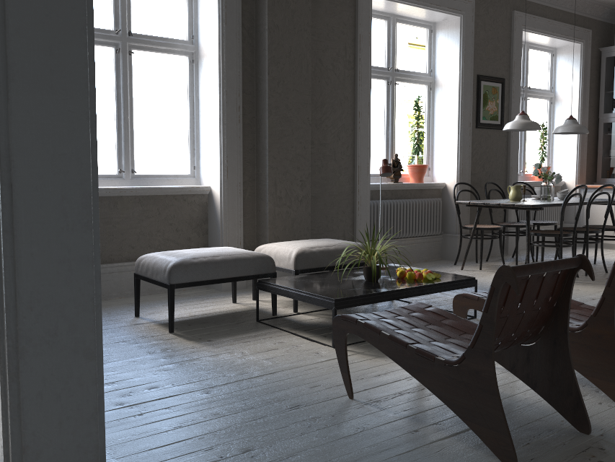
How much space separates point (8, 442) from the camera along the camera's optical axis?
145 cm

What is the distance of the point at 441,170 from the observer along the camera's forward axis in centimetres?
750

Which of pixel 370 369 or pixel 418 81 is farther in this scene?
pixel 418 81

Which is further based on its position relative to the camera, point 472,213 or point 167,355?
point 472,213

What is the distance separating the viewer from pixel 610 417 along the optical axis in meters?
2.70

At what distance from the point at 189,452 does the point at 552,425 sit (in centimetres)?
146

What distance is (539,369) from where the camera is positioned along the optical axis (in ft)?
8.80

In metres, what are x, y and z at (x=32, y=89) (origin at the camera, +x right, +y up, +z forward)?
(-0.59, 0.31, 1.38)

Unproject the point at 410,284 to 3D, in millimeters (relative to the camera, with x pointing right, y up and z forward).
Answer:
(685, -352, 4236)

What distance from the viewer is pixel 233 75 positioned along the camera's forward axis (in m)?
5.45

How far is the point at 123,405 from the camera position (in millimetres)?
2837

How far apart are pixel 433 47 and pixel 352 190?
7.50ft

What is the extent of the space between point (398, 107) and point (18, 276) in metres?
11.3

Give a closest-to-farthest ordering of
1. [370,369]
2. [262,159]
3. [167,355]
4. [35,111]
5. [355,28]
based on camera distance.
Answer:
[35,111] → [370,369] → [167,355] → [262,159] → [355,28]

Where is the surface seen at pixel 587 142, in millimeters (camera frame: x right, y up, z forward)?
(3948, 1243, 8957)

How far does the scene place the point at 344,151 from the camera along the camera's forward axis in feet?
20.6

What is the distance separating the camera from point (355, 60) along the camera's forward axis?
628 centimetres

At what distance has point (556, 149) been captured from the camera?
904 cm

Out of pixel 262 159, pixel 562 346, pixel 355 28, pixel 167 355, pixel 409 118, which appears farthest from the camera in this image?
pixel 409 118

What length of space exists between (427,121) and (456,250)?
5.09 ft

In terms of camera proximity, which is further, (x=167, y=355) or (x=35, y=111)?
(x=167, y=355)

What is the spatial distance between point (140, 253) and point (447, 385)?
3.48 metres

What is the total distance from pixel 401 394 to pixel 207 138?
131 inches
